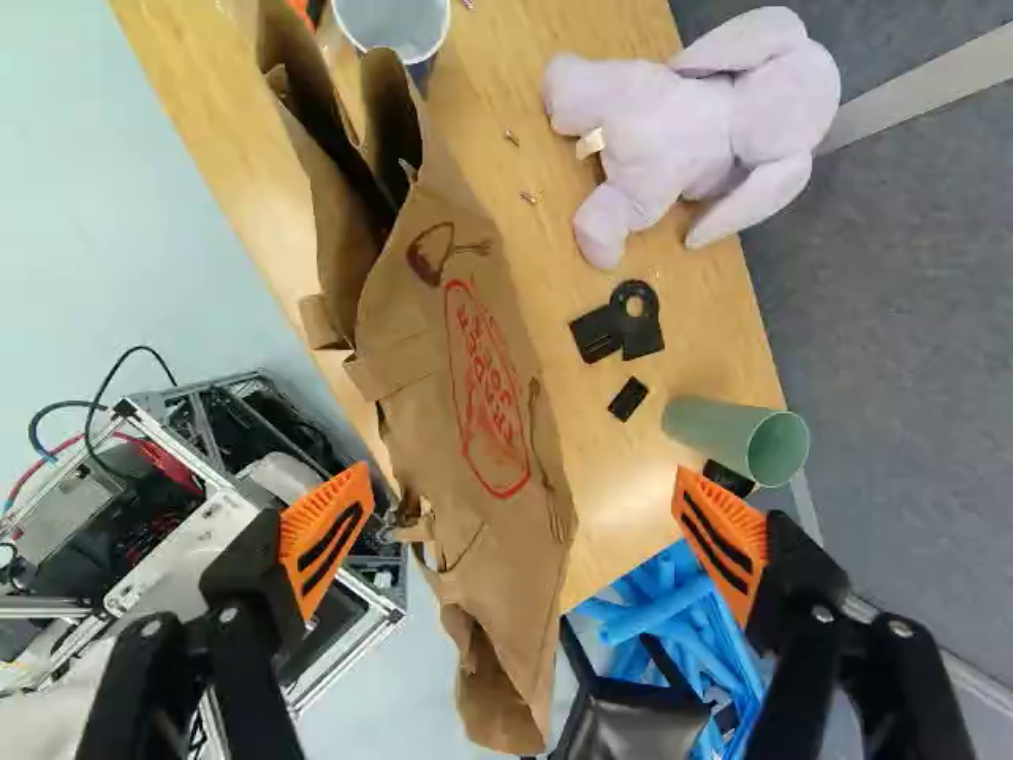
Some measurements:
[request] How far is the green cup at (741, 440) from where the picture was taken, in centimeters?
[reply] roughly 41.8 centimeters
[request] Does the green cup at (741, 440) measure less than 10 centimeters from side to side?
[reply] yep
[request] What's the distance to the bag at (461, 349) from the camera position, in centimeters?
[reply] roughly 29.1 centimeters
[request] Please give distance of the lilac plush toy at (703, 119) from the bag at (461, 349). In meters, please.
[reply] roughly 0.349 meters
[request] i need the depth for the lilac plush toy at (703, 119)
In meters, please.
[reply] roughly 0.380 meters
